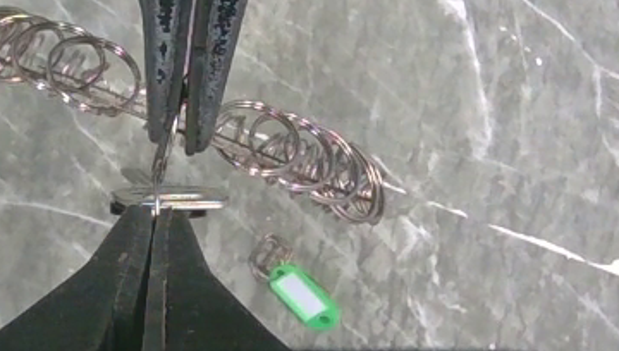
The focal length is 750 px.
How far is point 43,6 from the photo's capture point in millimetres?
405

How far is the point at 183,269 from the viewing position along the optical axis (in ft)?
0.361

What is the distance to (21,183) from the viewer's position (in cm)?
41.3

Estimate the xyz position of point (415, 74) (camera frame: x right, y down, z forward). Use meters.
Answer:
(0.060, -0.060, 0.454)

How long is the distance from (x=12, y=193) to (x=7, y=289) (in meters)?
0.057

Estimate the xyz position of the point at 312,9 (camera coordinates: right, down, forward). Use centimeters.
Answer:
(0.1, -9.7, 43.7)

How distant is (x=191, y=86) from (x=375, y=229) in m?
0.327

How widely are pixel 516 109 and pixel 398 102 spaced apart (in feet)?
0.237

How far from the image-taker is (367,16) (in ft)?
1.457

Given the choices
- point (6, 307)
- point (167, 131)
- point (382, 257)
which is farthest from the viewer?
point (382, 257)

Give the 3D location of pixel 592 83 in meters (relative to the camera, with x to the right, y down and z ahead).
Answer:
(0.166, -0.056, 0.477)

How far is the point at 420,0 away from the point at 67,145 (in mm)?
223

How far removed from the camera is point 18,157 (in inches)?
16.18

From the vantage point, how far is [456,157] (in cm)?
46.5

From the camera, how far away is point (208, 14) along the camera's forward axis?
0.439 ft

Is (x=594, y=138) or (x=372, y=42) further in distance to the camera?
(x=594, y=138)

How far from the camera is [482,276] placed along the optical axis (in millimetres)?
476

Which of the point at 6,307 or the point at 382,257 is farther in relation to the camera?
the point at 382,257

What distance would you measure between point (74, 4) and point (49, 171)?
0.098 meters

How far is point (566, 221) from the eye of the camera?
0.483 metres

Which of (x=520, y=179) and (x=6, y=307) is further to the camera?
(x=520, y=179)

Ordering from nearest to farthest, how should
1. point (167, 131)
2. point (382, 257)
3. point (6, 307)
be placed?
point (167, 131) < point (6, 307) < point (382, 257)

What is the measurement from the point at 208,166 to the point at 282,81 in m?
0.065
